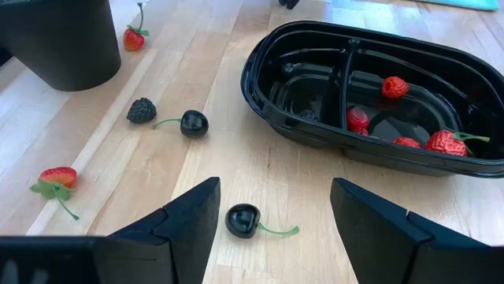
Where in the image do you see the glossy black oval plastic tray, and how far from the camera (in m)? column 316, row 138, 0.201 m
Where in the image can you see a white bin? I can't see the white bin here.
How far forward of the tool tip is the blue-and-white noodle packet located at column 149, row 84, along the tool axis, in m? I don't see any blue-and-white noodle packet in this image.
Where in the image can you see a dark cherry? column 242, row 219
